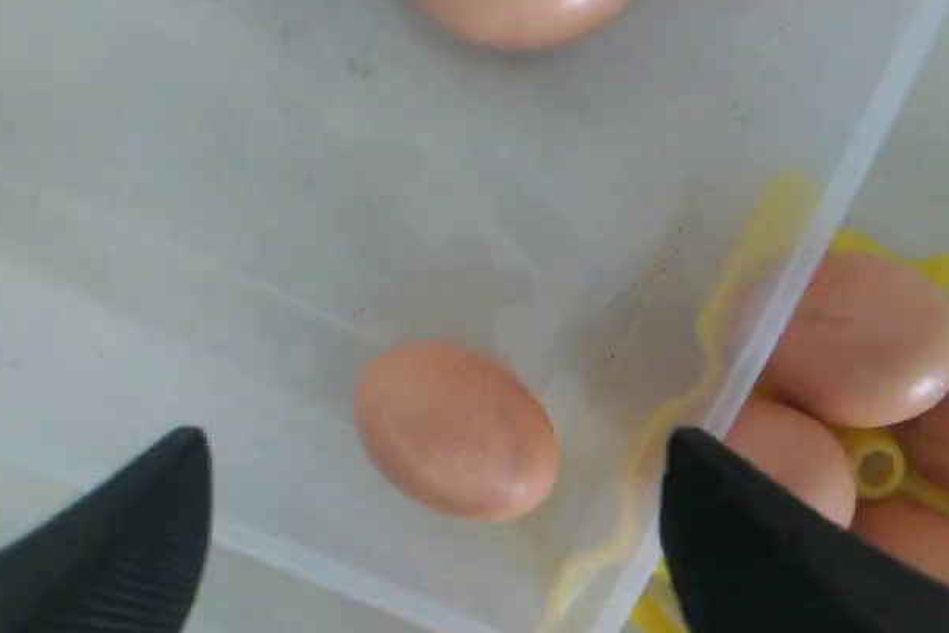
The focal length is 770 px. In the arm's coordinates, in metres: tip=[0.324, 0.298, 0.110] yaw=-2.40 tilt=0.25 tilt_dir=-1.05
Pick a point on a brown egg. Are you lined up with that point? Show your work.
Brown egg: at (455, 432)
Going straight down, the gripper lands at: (425, 355)
Error right in the image ≈ 0.008 m
Error up in the image ≈ -0.017 m
Image right, in the arm's axes = (cos(yaw), sin(yaw)) = (cos(-2.40), sin(-2.40)) = (-0.737, -0.675)
Image up, in the arm's axes = (-sin(yaw), cos(yaw)) = (0.675, -0.737)
Move = error right · image right + error up · image up = 0.008 · (-0.737, -0.675) + (-0.017) · (0.675, -0.737) = (-0.017, 0.007) m
Goal = tip + move = (0.324, 0.298) + (-0.017, 0.007) = (0.307, 0.305) m
Distance to move = √((-0.017)² + 0.007²) = 0.018 m
Lined up (within 0.02 m)? 0.018 < 0.02, so yes
